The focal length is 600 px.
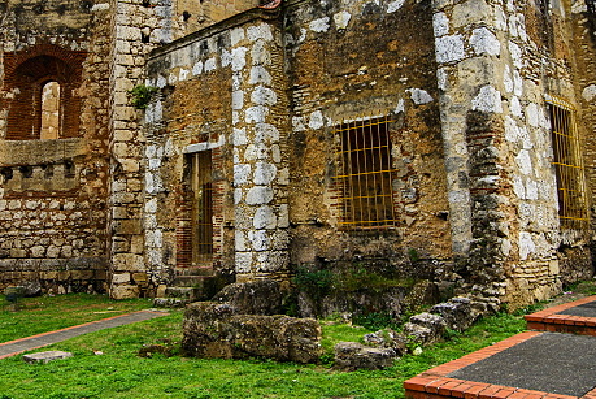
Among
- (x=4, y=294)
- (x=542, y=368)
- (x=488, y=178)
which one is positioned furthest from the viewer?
(x=4, y=294)

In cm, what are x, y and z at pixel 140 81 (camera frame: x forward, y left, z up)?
(1307, 357, 268)

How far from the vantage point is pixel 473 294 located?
8128 millimetres

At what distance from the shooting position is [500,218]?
8238mm

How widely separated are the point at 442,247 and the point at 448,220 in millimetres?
388

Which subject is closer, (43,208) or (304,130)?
(304,130)

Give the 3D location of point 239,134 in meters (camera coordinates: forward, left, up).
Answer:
(10.52, 1.06, 1.16)

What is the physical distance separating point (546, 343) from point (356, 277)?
3092 mm

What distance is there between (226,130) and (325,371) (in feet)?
19.0

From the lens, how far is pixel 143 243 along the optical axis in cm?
1262

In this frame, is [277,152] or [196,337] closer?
[196,337]

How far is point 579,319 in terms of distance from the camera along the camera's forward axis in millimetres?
7092

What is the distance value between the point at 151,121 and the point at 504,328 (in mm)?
8007

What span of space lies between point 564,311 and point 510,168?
1907mm

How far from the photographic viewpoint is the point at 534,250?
29.2 feet

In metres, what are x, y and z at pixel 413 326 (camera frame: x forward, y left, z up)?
(7.00, -1.20, -1.35)

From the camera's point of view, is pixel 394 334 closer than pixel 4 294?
Yes

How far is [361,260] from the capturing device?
9.70m

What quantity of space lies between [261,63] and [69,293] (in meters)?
7.15

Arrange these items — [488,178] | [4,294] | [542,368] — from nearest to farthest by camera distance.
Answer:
[542,368] → [488,178] → [4,294]

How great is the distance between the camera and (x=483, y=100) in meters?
8.34

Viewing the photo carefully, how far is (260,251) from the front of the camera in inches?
405

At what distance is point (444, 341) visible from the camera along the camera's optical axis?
279 inches
